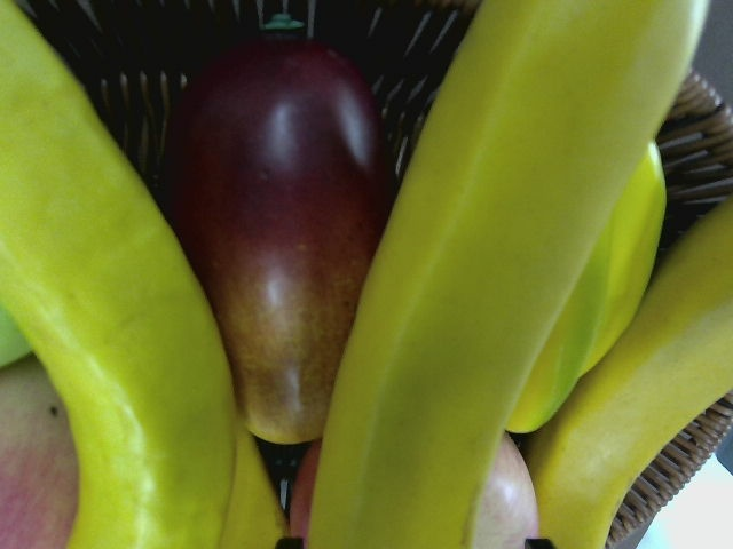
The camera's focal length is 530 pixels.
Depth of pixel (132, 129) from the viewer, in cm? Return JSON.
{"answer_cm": 16.2}

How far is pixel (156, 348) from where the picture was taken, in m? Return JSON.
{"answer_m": 0.114}

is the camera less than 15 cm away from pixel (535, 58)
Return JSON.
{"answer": true}

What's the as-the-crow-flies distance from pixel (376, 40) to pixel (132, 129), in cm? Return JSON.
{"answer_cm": 8.1}

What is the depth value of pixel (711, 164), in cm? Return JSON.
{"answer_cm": 15.3}

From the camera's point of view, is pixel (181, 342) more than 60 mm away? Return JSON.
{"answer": true}

